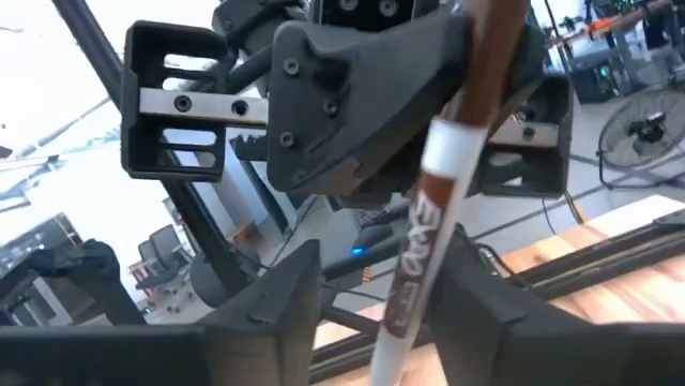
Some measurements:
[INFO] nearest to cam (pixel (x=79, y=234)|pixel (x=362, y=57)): pixel (x=362, y=57)
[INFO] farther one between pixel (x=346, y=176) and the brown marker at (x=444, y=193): pixel (x=346, y=176)
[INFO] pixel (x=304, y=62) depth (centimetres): 11.6
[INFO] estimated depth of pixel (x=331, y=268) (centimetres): 96.4
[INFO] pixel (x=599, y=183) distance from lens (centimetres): 250.0
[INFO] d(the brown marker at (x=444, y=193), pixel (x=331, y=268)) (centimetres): 91.4
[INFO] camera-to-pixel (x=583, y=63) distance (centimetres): 427.1
